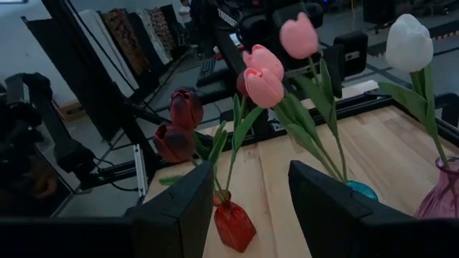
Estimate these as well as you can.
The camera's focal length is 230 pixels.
**Would lining up on the dark red tulip at (173, 140) mean heading right? Reply YES or NO.**
NO

**How far must the end effector move forward until its tips are level with the dark red tulip at (173, 140)? Roughly is fine.**
3 inches

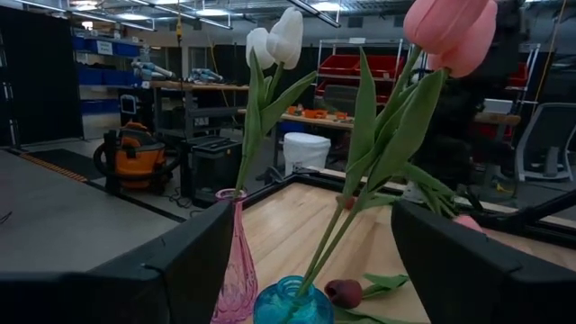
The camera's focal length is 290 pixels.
**Would lining up on the teal vase at (276, 298) mean heading right? Reply YES or NO.**
NO

**How far must the end effector move forward until its tips are level with the green stem at (281, 64)? Roughly is fine.**
7 inches

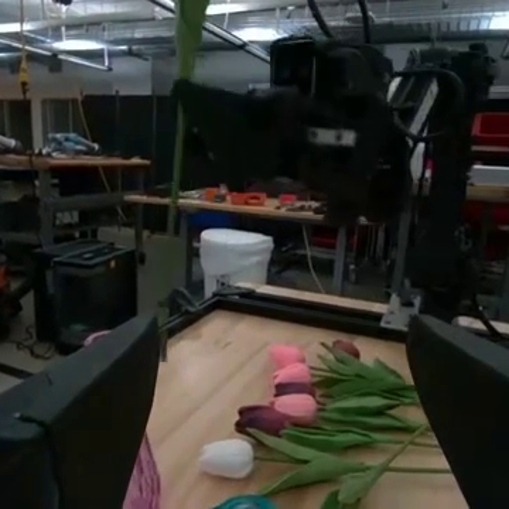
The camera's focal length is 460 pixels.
**How far must the end effector move forward until its tips are level with the dark red tulip at (262, 417)? Roughly is fine.**
11 inches

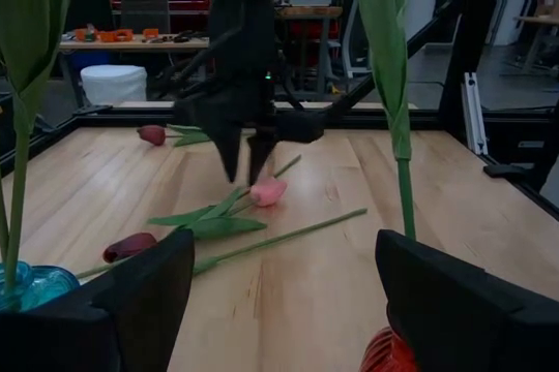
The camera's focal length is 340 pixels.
**How far must the end effector move forward until its tips are level with the dark red tulip at (116, 252)? Roughly is fine.**
7 inches

